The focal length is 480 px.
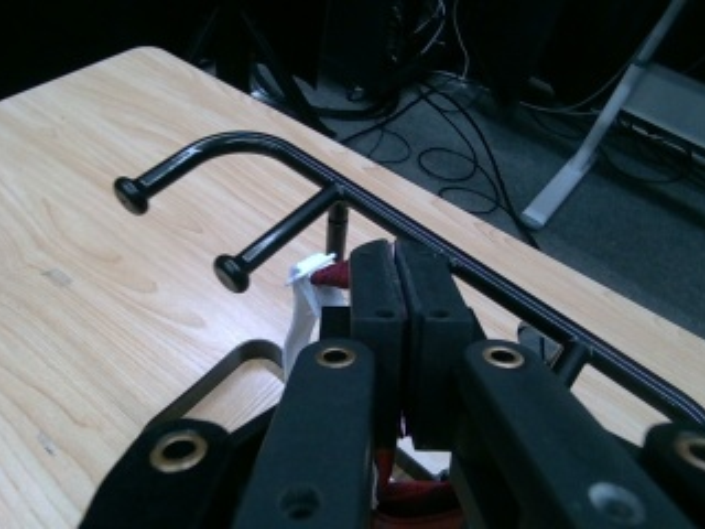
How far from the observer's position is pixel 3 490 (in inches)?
10.21

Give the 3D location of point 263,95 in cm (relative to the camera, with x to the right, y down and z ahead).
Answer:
(-29.0, -54.8, 155.5)

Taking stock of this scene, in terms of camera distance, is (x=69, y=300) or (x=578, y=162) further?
(x=578, y=162)

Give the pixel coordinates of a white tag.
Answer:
(300,309)

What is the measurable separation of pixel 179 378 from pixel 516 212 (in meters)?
1.267

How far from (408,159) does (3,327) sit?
4.317 ft

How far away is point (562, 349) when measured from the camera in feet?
0.433

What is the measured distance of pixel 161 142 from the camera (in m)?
0.459

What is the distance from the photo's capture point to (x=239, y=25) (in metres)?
1.379

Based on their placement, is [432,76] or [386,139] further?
[432,76]

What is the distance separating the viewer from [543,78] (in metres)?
1.792

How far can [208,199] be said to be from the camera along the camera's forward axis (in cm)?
41.7

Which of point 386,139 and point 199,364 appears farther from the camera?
point 386,139

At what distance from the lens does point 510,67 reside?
158.3 centimetres

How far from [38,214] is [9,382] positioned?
15.0cm

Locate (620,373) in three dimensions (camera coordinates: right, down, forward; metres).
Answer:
(0.072, 0.030, 0.129)

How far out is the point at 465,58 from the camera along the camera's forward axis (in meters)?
1.775

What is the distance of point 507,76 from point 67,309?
1608mm
